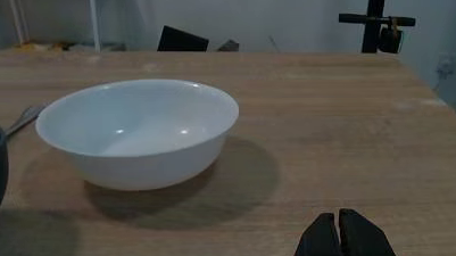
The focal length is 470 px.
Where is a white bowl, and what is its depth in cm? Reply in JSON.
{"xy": [139, 133], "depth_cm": 40.7}
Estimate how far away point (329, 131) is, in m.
0.452
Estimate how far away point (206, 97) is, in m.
0.402
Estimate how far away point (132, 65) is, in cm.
60.7
